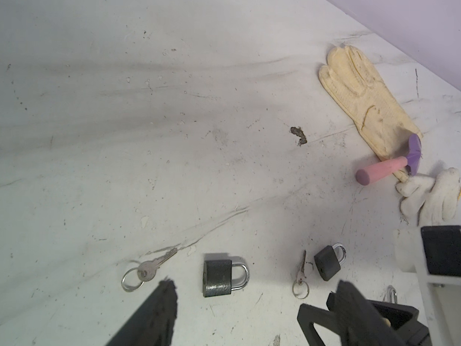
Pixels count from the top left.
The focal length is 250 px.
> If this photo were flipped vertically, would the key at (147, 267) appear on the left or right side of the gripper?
Left.
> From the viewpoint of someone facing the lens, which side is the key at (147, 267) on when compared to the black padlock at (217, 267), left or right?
Right.
